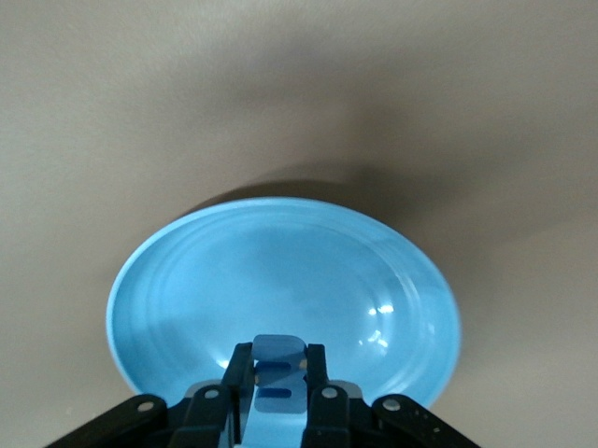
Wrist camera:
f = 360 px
Operator: Is it the point at column 312, row 156 or the point at column 315, row 405 that's farther from the camera?
Robot: The point at column 312, row 156.
Operator: Tell me the distance from the camera to the blue plate seen at column 280, row 270. Roughly is fine.
Robot: About 8in.
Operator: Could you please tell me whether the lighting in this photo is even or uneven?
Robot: Uneven, with soft shadows
Operator: please estimate depth for the point at column 332, row 198
Roughly is fine.
Robot: About 7in.
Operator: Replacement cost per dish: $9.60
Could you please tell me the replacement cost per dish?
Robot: $9.60
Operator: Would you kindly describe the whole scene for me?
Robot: A shiny, round blue dish rests against a plain beige surface, with a soft dark shadow beyond its far edge. A black two-fingered gripper reaches in from the bottom of the view, its fingertips close together over the near part of the dish.
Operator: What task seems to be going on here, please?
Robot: The gripper seems to be picking up or placing a blue dish.
